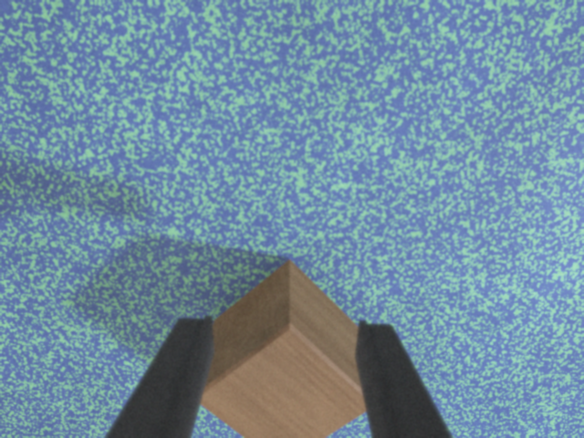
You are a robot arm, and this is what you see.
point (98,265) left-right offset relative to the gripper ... 7 centimeters to the left.
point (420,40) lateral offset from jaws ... 4 centimeters to the right.
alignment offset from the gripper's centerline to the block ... 0 centimeters to the left / 2 centimeters down.
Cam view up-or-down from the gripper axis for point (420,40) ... Up.
